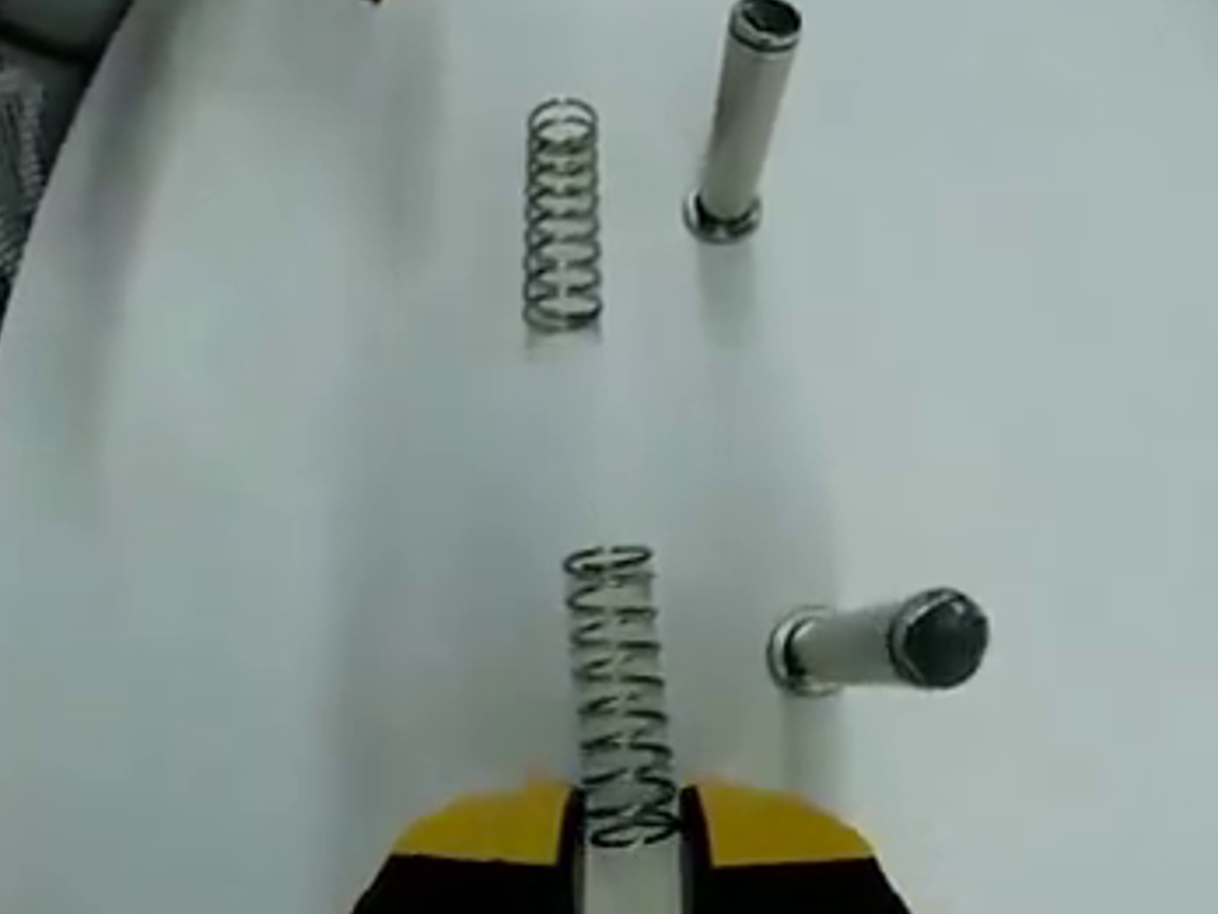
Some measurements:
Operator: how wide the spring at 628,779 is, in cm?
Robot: 1.5 cm
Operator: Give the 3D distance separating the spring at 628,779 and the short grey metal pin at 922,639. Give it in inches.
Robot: 2.6 in
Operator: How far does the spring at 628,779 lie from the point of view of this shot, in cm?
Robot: 12.2 cm
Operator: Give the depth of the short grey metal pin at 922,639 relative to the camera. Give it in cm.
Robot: 7.5 cm
